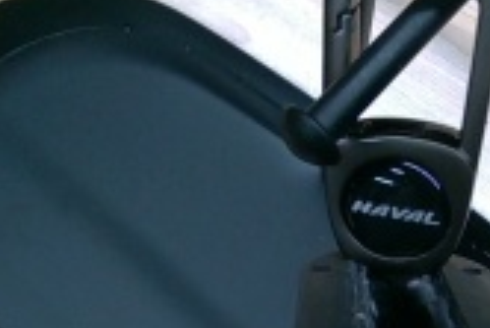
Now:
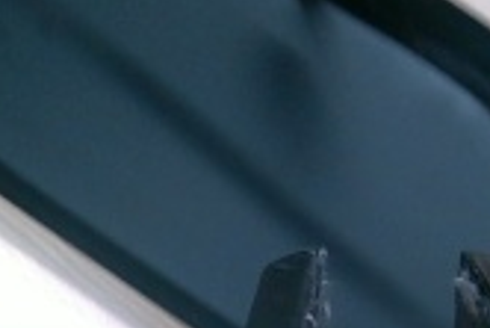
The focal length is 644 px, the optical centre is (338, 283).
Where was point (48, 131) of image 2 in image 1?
[68, 316]
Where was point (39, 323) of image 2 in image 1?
out of view
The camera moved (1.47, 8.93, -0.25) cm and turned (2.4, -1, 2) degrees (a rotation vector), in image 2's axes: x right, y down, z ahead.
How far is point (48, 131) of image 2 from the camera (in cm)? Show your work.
Match in image 1: (68, 316)
Lens distortion: small
Without the rotation = (68, 316) rotated by (-2.4, 1, -2) degrees = (82, 352)
Disparity in y = 352 - 131 = 221 px
Pixels from centre = 352 - 283 = 69 px
Depth = (focal length * move down - pixels from centre * move ahead) / disparity = (644 * 8.93 - 69 * (-0.25)) / 221 = (5750.92 - (-17.25)) / 221 = 5768.17 / 221 = 26.1 cm
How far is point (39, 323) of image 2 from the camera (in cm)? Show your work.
Match in image 1: out of view, so can't triangulate
Depth by eye ≈ 24.8 cm
